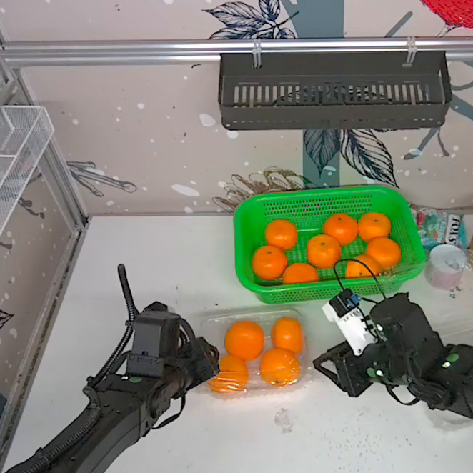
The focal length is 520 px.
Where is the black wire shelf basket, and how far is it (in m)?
(264, 91), 1.078 m
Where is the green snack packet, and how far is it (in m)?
(439, 226), 1.160 m
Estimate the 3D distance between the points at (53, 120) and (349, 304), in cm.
75.6
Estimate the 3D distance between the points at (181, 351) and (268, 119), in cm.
43.1
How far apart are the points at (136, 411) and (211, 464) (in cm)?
32.1
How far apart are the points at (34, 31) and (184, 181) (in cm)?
41.0
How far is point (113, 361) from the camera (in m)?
0.69
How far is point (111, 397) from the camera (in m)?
0.61
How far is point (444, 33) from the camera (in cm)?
95.8
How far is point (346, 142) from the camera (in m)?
1.14
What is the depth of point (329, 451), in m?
0.88
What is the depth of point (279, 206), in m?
1.15
